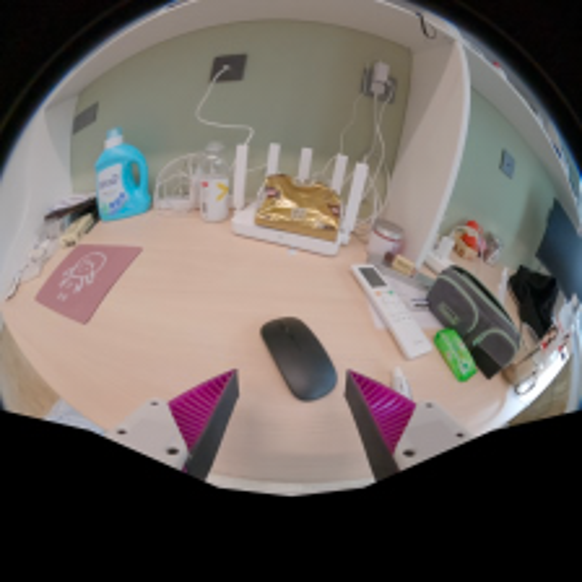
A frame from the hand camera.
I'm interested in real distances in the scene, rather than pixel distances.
How far are point (432, 305) and point (240, 222) from each other?
Approximately 0.390 m

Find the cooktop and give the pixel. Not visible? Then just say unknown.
unknown

Do you have the light wooden counter in sight? True or false?
True

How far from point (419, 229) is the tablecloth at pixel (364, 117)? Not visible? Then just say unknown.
unknown

Which one is closer up, point (253, 419) or point (300, 263)?
Point (253, 419)

What is the depth value of the dark case? Not visible? Then just say unknown.
Approximately 0.255 m

